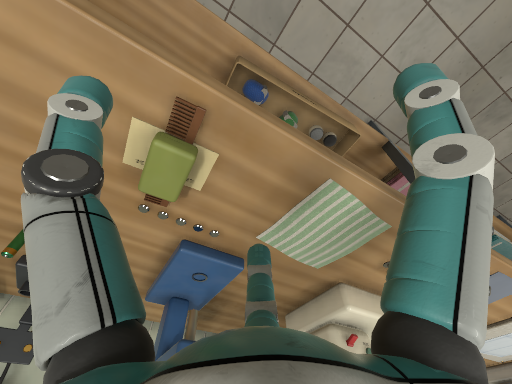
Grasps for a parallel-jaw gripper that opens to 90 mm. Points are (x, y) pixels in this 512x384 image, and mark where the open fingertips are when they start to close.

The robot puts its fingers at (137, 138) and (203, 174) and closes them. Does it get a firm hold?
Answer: Yes

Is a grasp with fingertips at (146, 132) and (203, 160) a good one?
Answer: Yes

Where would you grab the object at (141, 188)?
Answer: [[144, 136], [204, 162]]

